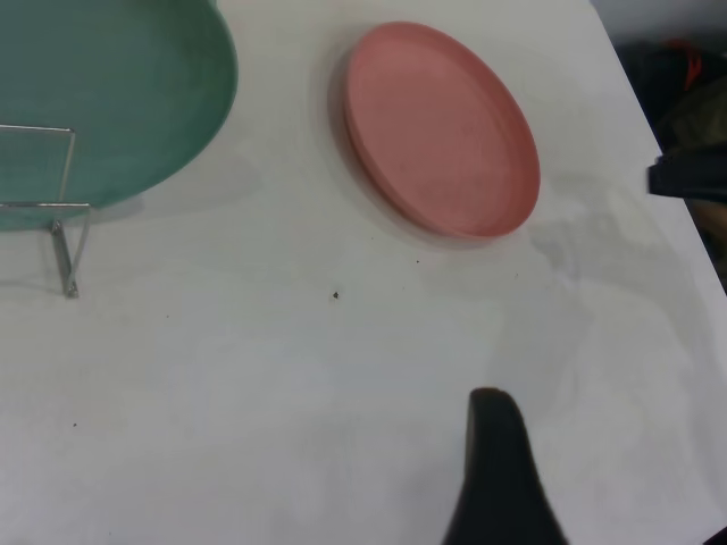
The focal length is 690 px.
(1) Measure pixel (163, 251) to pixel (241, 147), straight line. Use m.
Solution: 0.102m.
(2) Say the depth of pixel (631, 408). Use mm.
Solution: 593mm.
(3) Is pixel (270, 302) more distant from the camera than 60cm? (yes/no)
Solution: No.
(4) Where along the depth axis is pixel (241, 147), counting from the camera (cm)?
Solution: 47.1cm.
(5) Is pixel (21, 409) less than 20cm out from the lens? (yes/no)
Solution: No.
